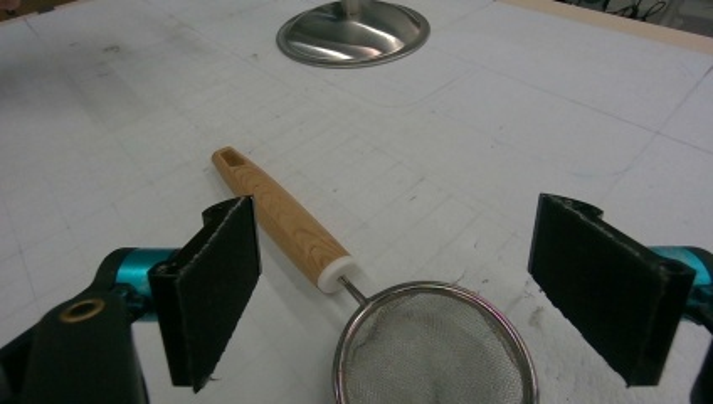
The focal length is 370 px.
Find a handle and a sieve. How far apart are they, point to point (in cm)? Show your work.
Handle: at (313, 248), depth ~ 15.7 cm
Sieve: at (431, 349), depth ~ 14.6 cm
Gap in the image plane ~ 6.2 cm
Depth gap = 15.7 - 14.6 = 1.1 cm
Straight-line distance = sqrt(gap in the image plane**2 + depth gap**2) = sqrt(6.2**2 + 1.1**2) = 6.3 cm
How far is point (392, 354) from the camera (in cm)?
14.6
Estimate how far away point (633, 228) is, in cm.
17.9
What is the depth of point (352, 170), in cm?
22.0
